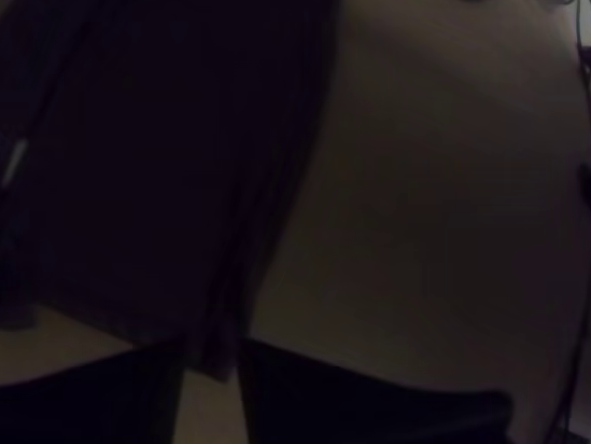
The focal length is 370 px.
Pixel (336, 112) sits 0.25 m from the camera.
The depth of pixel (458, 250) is 0.25 m.
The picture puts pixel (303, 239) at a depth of 0.22 m.
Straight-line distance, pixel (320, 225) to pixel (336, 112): 0.08 m.
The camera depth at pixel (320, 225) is 0.23 m.
